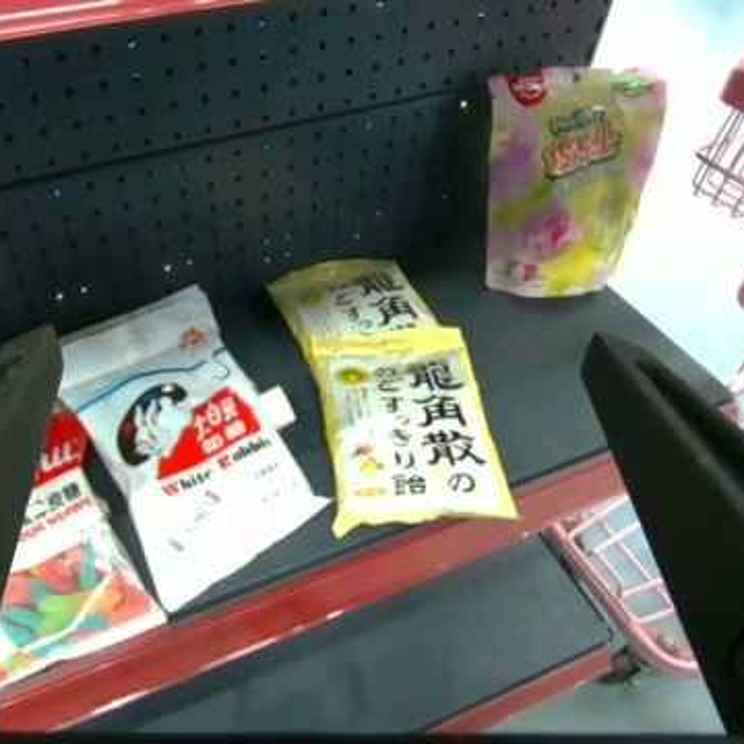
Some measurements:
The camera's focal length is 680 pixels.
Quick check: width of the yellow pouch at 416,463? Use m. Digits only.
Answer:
0.121
